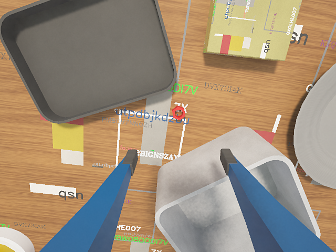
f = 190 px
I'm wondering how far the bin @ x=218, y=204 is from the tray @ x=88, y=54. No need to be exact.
28cm

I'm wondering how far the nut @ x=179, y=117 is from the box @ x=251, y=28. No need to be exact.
13cm

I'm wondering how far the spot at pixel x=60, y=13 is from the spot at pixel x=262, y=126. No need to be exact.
29cm

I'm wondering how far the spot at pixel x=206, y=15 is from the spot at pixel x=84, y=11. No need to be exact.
14cm

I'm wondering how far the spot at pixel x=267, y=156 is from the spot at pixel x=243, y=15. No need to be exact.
15cm

